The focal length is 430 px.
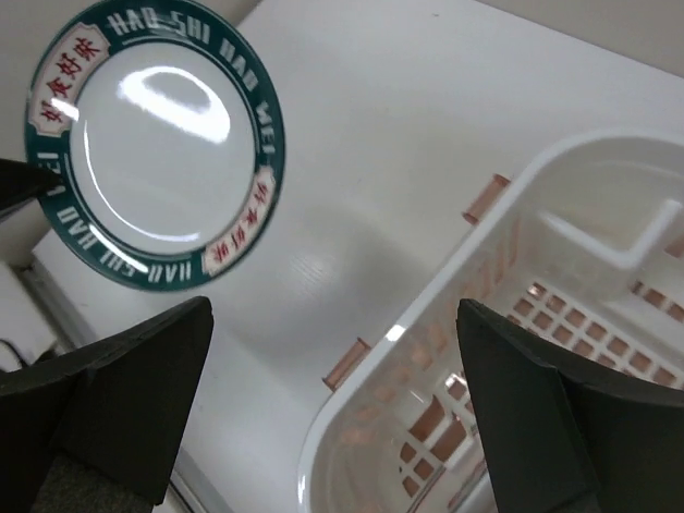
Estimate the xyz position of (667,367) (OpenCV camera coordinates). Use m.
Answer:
(0.296, 0.101, 0.381)

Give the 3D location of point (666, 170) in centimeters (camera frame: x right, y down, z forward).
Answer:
(24.6, -6.5, 31.6)

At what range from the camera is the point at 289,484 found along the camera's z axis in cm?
45.1

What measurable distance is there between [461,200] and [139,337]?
0.446 m

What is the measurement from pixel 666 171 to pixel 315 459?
33.6cm

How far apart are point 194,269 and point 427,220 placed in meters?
0.293

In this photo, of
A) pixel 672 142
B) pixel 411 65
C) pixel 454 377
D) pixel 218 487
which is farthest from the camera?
pixel 411 65

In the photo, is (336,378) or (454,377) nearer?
(336,378)

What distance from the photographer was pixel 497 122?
20.42 inches

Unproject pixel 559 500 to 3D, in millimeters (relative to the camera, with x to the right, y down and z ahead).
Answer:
(40, 45, 77)

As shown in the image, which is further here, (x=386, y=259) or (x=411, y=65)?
(x=411, y=65)

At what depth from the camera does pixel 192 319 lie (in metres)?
0.132

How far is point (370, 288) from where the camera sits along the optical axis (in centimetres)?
49.6

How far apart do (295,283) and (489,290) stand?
0.746ft

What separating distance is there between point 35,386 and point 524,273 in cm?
43.6

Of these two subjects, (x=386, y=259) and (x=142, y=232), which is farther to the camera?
(x=386, y=259)

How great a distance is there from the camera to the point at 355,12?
0.644 metres

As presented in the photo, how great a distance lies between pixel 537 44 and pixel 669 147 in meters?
0.310

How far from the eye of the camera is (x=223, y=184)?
0.934 feet

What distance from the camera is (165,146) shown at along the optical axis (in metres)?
0.295

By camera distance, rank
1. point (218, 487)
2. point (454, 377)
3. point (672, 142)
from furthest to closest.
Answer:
point (218, 487) > point (454, 377) > point (672, 142)

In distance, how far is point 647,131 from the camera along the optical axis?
303mm

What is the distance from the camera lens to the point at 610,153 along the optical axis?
1.048 feet
